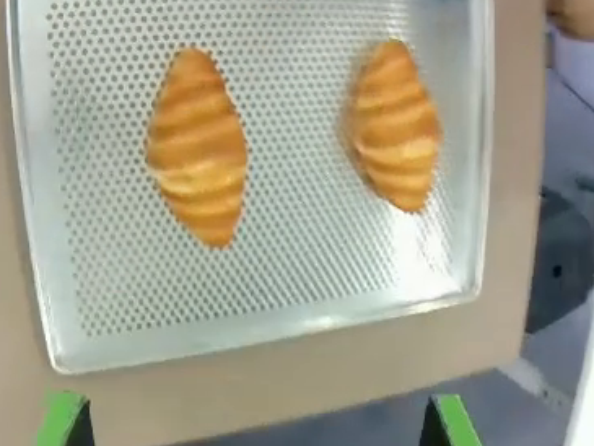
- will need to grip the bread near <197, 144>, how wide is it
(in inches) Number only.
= 2.8
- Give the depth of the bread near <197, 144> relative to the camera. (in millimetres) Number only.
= 401
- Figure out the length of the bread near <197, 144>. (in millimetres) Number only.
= 139
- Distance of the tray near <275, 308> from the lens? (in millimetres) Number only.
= 505
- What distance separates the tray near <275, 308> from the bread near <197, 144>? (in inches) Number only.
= 6.8
